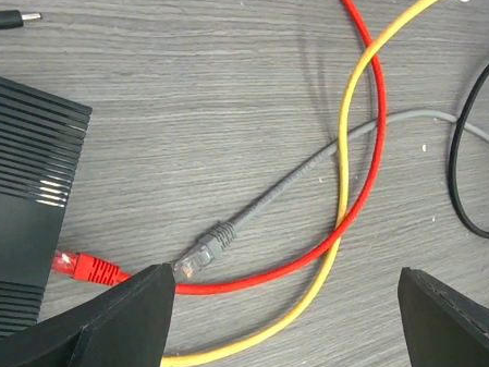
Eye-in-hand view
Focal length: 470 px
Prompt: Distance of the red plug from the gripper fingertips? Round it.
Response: The gap is 13 centimeters.

